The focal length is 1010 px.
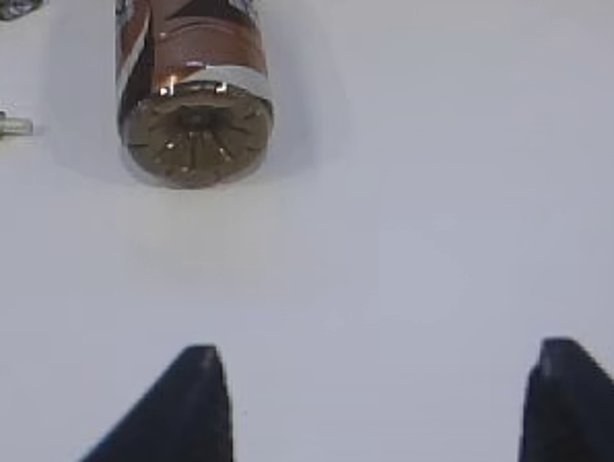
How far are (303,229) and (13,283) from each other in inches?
4.26

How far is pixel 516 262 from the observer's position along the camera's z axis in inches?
15.22

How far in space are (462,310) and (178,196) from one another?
0.395ft

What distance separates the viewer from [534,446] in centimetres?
11.1

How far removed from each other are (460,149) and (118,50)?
144 millimetres

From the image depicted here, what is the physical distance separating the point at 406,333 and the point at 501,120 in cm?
11.2

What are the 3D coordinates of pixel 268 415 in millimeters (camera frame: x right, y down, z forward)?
(-13, 63, 353)

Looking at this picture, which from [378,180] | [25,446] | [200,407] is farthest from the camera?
[378,180]

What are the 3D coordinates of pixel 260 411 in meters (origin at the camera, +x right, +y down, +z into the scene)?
(-0.016, 0.062, 0.354)

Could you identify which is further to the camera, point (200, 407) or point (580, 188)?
point (580, 188)

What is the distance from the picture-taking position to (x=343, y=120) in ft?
1.402

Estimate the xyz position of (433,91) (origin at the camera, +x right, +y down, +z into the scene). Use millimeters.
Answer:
(55, -61, 436)

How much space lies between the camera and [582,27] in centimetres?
45.9

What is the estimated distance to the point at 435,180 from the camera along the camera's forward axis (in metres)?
0.409

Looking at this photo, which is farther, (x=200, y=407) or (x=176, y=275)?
(x=176, y=275)

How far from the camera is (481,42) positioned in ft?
1.488

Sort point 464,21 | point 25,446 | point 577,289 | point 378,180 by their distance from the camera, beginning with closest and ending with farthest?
1. point 25,446
2. point 577,289
3. point 378,180
4. point 464,21

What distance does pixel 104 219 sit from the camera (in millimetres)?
399

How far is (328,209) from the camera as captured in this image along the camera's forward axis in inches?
15.80

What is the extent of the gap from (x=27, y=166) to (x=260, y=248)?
10.1 cm

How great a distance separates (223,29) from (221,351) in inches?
4.67

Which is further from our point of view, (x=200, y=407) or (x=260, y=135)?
(x=260, y=135)

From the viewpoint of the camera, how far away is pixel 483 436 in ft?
1.142
